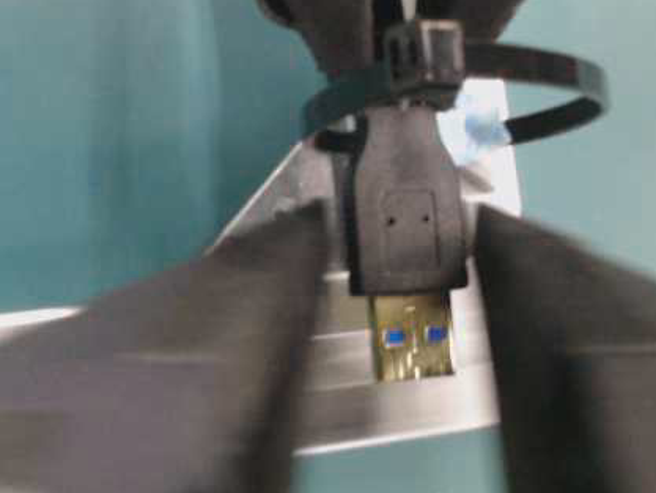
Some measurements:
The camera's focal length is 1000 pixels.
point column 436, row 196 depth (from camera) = 15 centimeters
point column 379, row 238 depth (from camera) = 14 centimeters
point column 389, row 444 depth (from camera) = 20 centimeters
